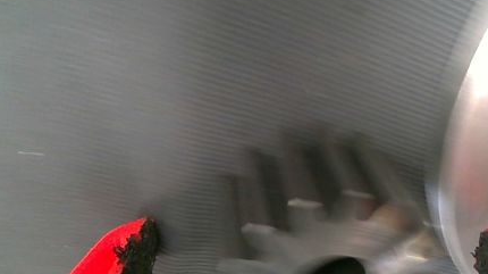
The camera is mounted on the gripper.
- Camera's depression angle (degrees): 60
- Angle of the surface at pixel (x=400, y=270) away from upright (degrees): 86
